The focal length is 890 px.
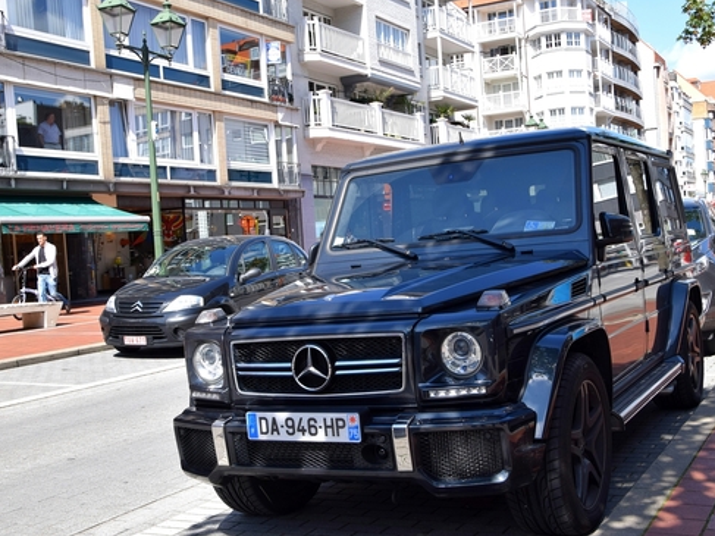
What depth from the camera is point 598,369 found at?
4.37 metres

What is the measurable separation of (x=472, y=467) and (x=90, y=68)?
23.5m

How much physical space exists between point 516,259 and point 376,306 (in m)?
1.08

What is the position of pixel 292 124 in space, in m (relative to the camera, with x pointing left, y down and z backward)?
(2.37, -5.30, -32.89)

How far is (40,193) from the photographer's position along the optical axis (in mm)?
23386

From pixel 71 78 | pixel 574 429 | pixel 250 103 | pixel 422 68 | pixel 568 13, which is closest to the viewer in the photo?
pixel 574 429

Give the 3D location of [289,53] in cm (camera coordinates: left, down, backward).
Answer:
(250, -795, -3316)

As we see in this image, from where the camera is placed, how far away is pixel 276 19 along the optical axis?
32137 millimetres

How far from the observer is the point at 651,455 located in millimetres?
5437

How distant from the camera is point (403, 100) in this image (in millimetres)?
38948

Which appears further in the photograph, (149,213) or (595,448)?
(149,213)

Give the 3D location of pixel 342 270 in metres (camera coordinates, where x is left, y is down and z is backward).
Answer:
(0.08, 0.02, -4.95)

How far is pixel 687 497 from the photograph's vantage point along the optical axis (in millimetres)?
4364

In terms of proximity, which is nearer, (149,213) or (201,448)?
(201,448)

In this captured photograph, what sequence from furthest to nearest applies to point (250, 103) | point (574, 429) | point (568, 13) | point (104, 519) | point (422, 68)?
1. point (568, 13)
2. point (422, 68)
3. point (250, 103)
4. point (104, 519)
5. point (574, 429)

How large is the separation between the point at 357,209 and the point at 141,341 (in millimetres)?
8068

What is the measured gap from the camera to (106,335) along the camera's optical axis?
13.2 meters

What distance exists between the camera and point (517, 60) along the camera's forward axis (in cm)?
6251

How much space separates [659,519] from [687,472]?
2.83 ft

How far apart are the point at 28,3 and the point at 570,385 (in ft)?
75.2

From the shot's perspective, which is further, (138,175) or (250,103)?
(250,103)

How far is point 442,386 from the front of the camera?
3608mm

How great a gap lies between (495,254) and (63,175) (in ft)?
69.3
